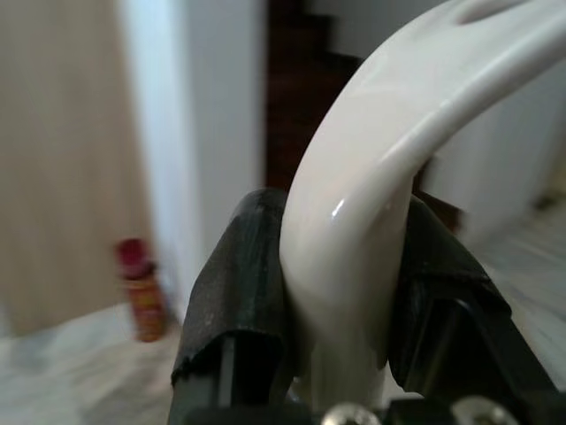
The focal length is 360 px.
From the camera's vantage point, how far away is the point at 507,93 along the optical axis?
0.202 feet

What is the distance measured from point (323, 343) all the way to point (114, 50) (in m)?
0.990

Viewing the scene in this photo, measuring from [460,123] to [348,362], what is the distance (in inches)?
1.84

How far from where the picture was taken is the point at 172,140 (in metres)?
0.788

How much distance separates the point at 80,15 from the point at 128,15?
0.104m

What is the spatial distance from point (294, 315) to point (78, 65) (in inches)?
38.70

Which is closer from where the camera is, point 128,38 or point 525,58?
point 525,58

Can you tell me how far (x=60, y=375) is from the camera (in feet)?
2.932

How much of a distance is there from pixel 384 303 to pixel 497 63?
4.3 cm

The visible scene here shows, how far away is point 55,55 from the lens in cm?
81.4

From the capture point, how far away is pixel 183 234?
2.767 feet

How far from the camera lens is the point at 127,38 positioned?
34.42 inches

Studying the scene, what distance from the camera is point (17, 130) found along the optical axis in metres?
0.824

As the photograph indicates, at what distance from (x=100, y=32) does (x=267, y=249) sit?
0.979 metres

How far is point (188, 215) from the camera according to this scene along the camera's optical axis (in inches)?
31.99

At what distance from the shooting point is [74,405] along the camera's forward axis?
32.56 inches

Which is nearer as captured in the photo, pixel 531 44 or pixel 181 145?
pixel 531 44

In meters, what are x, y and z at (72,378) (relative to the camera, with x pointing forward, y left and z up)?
(0.888, 0.522, -0.422)

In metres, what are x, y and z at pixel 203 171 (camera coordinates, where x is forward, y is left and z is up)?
(0.741, 0.164, 0.075)

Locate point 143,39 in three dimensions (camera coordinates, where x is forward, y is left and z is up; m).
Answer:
(0.767, 0.299, 0.361)
